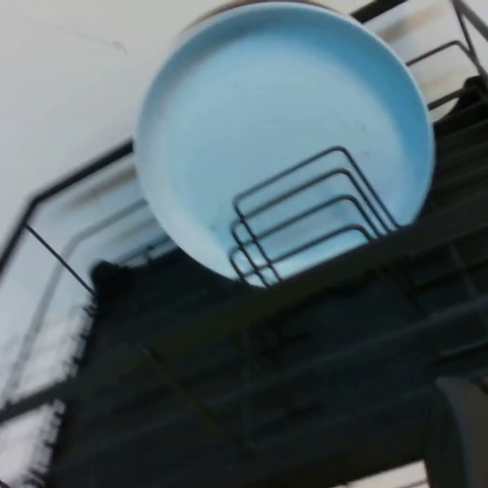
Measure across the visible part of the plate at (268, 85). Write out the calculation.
True span ≈ 19.6 cm
Opposite edges: (145, 193), (409, 76)
Apparent span = sqrt((409 - 145)^2 + (193 - 76)^2) = 289 px
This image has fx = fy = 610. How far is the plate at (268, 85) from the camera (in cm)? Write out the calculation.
Depth = focal length * true span / apparent span = 610 * 19.6 / 289 = 41.4 cm
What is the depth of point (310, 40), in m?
0.397
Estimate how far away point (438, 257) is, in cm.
38.1
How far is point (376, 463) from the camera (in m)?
0.306
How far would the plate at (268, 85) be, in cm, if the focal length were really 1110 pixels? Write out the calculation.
Depth = focal length * true span / apparent span = 1110 * 19.6 / 289 = 75.3 cm
